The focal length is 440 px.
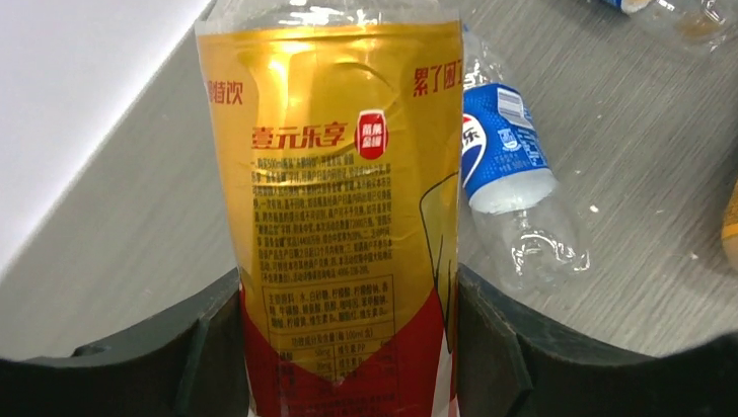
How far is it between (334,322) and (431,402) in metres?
0.04

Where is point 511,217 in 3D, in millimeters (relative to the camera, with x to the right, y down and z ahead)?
(86, 5, 266)

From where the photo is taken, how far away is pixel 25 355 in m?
0.49

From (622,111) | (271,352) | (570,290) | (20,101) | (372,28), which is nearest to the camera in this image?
(372,28)

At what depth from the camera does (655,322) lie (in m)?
0.27

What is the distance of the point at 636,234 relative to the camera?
0.934 feet

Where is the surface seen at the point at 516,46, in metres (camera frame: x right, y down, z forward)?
(0.121, -0.133, 0.363)

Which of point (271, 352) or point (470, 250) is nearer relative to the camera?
point (271, 352)

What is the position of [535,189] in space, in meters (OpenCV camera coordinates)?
(0.102, -0.011, 0.270)

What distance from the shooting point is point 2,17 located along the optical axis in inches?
17.47

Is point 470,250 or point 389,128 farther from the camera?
point 470,250

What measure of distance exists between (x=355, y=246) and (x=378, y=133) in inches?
0.97

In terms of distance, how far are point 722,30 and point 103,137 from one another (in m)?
0.65

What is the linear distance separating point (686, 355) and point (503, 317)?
0.05 m

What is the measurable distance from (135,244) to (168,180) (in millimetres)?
79

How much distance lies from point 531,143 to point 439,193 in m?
0.21

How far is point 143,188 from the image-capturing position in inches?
19.52

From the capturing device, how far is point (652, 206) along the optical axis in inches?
11.28

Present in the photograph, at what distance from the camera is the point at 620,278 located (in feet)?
0.92

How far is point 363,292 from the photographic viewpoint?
3.85 inches

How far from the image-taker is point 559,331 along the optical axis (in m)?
0.09

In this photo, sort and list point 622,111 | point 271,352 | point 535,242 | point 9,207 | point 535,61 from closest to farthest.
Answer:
point 271,352 < point 535,242 < point 622,111 < point 535,61 < point 9,207

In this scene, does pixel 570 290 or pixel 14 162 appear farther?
pixel 14 162
